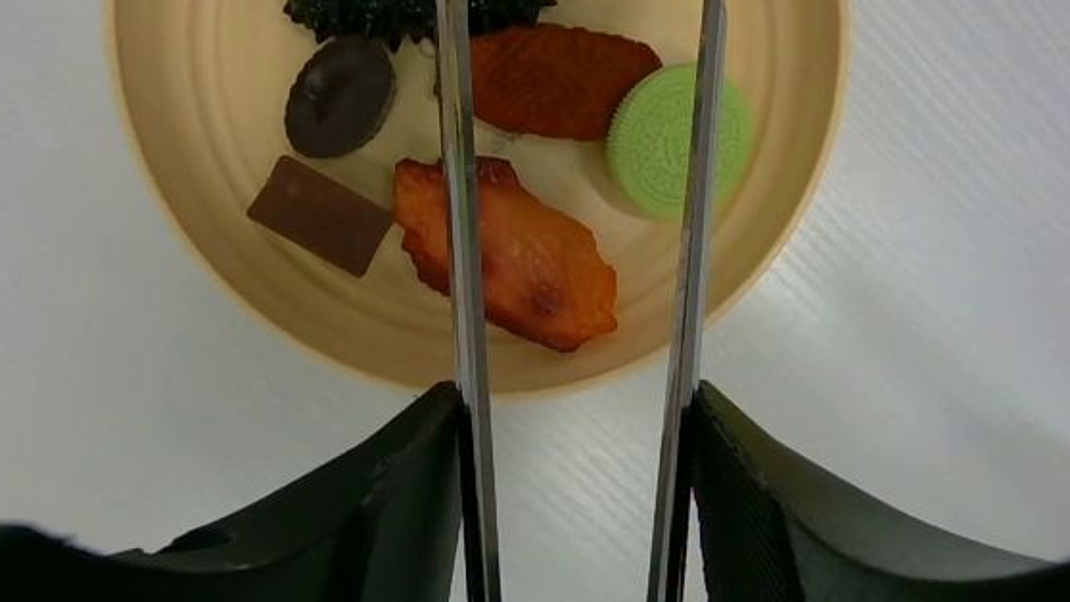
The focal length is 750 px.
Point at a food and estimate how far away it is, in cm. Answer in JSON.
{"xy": [547, 81], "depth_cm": 21.0}
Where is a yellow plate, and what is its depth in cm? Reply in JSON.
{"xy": [209, 54], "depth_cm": 21.1}
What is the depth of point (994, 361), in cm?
25.2
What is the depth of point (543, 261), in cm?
21.1
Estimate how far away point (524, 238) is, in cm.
21.0
